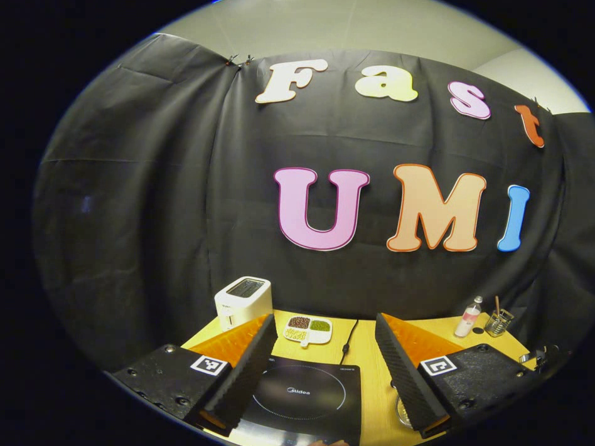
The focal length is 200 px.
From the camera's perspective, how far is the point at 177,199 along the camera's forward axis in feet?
2.020

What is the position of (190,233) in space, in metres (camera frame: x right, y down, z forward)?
(-0.397, 0.039, 0.665)

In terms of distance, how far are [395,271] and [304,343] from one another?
1.272 ft

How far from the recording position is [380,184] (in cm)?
55.4

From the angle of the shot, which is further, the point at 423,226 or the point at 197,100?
the point at 197,100

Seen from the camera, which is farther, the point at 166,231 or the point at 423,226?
the point at 166,231

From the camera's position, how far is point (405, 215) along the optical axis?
0.530 metres

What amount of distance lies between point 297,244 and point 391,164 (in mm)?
421

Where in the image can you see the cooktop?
(300, 396)

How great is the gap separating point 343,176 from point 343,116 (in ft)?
0.805

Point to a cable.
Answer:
(351, 333)

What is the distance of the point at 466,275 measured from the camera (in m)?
0.496

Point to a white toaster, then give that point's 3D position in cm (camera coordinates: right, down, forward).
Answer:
(243, 302), at (-15.8, 24.9, 51.4)

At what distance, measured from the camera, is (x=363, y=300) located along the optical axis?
2.048 ft

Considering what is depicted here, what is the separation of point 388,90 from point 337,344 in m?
0.992

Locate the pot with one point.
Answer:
(400, 413)

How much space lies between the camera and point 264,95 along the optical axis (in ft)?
2.192

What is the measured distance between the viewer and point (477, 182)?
43.1 centimetres

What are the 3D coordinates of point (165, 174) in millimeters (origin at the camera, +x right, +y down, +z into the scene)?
(-462, -187, 564)

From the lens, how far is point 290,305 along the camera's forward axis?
706 millimetres
